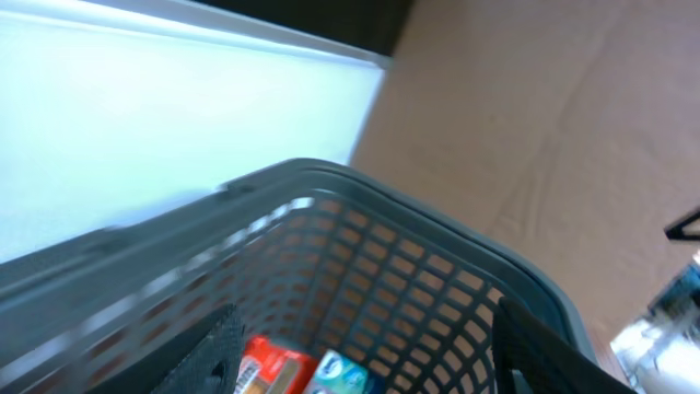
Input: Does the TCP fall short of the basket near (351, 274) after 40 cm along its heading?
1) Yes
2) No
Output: 2)
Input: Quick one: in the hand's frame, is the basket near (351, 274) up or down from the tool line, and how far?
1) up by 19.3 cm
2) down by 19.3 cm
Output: 2)
